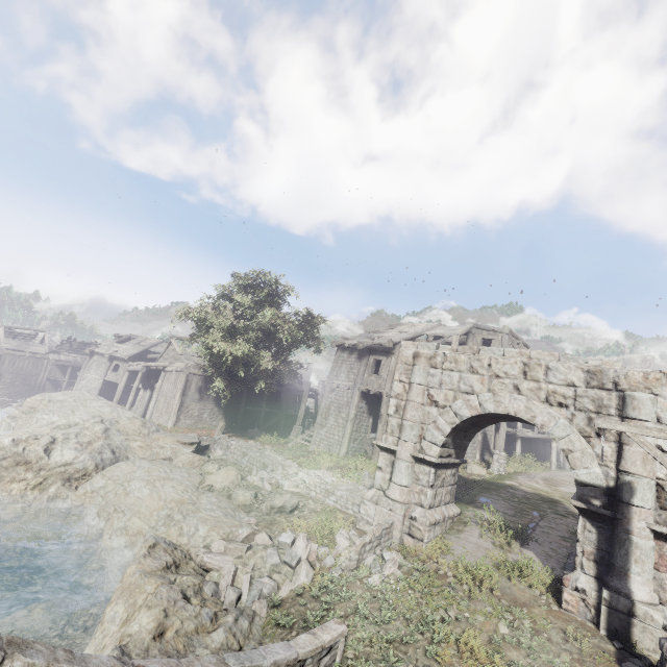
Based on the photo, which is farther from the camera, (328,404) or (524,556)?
(328,404)

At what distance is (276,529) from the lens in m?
10.8

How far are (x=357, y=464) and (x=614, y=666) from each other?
11956 mm

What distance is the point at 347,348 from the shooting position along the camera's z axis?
2366cm

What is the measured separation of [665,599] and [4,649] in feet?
35.9

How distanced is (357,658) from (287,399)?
1256 inches

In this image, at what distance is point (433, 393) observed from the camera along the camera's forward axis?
438 inches

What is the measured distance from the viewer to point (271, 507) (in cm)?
1140

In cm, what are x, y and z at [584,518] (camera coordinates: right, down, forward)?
(604, 446, 804)

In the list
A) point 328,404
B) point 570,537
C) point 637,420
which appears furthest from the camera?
point 328,404

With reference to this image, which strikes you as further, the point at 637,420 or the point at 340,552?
the point at 340,552

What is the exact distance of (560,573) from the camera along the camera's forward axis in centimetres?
898

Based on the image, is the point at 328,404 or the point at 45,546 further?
the point at 328,404

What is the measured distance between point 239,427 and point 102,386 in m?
19.1

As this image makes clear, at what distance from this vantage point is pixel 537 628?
7086 millimetres

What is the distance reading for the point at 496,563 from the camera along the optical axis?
30.8 feet

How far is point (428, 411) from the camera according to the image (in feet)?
36.2

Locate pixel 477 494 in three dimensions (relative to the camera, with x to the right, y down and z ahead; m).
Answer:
(6.24, 6.96, 14.41)

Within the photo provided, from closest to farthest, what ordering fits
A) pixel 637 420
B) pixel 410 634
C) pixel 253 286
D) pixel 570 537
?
1. pixel 410 634
2. pixel 637 420
3. pixel 570 537
4. pixel 253 286

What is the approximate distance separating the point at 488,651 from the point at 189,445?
15.5 metres

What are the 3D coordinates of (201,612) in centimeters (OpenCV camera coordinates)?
(-268, 568, 679)

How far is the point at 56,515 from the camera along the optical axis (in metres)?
12.4

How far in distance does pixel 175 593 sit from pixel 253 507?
5.27m
